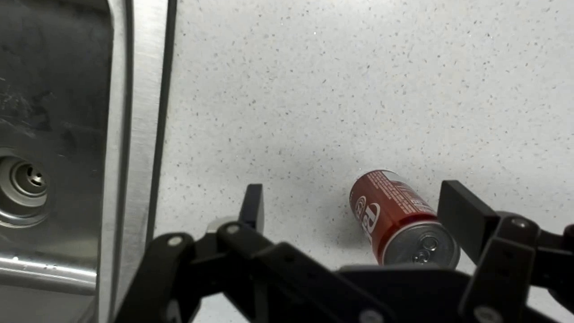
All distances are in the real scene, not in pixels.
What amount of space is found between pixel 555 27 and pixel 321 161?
0.24 meters

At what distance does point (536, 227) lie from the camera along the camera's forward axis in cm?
11.5

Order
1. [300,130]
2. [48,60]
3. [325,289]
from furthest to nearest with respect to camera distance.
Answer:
[48,60] → [300,130] → [325,289]

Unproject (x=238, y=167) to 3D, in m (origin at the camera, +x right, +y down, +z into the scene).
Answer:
(-0.048, 0.004, 0.308)

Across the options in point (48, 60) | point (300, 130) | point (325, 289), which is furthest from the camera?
point (48, 60)

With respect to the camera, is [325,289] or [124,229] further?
[124,229]

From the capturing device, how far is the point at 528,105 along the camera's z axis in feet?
1.02

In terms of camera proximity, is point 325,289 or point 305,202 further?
point 305,202

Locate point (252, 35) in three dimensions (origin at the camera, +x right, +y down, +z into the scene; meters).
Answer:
(-0.032, -0.108, 0.280)

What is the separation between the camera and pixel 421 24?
0.935 ft

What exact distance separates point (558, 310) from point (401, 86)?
13.21 inches

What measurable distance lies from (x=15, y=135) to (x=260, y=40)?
34.7 centimetres

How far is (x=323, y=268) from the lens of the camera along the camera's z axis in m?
0.09

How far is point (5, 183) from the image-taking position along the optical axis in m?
0.44

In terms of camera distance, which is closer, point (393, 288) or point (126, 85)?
point (393, 288)

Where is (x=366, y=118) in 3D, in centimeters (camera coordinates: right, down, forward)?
(7.1, -4.0, 30.4)

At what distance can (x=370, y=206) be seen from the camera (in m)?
0.26

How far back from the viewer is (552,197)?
0.34 meters

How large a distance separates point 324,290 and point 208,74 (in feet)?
0.80

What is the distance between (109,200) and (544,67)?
408 mm

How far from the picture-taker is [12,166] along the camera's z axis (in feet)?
1.43

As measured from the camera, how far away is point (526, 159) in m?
0.33

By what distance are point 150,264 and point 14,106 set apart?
42.8 centimetres
